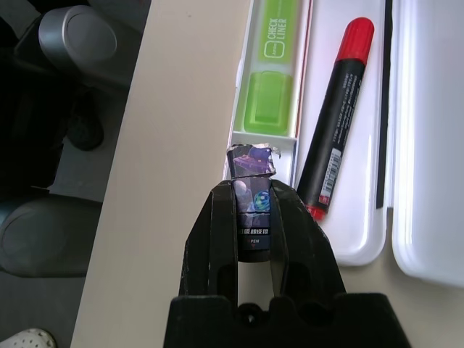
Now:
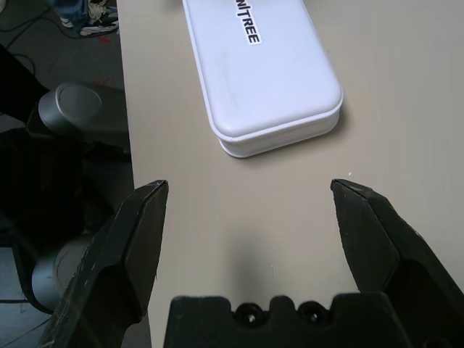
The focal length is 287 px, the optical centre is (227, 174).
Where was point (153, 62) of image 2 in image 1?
[176, 64]
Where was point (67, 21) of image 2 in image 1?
out of view
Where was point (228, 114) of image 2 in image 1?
hidden
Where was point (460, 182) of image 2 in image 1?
out of view
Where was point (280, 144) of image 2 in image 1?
hidden
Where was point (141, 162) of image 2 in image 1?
[114, 195]
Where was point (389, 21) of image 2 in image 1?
out of view
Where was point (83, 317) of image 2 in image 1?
on the gripper
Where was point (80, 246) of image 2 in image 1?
[37, 207]
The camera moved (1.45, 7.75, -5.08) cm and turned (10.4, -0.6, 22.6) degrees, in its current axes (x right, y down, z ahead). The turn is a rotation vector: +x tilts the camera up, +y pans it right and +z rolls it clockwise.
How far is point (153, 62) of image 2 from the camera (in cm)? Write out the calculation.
Match in image 1: (176, 64)
Lens distortion: small
Corrected for the turn = (176, 64) rotated by (-10.4, 0.6, -22.6) degrees = (154, 145)
Disparity in y = 145 - 62 = 83 px
Pixels from centre = 145 - 174 = -29 px
Depth = (focal length × move down - pixels from centre × move ahead) / disparity = (287 × 7.75 - (-29) × (-5.08)) / 83 = (2224.25 - 147.32) / 83 = 2076.93 / 83 = 25.0 cm
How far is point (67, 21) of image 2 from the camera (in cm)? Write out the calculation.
Match in image 1: out of view, so can't triangulate
Estimated depth ≈ 137.2 cm
